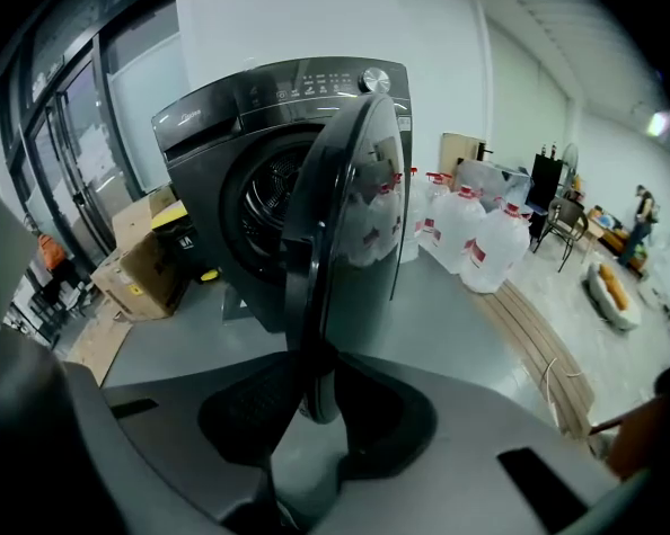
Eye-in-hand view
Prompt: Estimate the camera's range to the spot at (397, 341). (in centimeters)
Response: 63.0 centimeters

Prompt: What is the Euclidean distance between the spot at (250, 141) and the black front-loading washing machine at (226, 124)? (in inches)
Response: 2.4 inches

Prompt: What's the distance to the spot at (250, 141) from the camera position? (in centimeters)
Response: 26.5 centimeters

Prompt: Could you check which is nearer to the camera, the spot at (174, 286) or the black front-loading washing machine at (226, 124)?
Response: The black front-loading washing machine at (226, 124)

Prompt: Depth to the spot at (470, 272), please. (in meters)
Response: 0.842 meters

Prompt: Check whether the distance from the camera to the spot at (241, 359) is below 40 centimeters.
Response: No

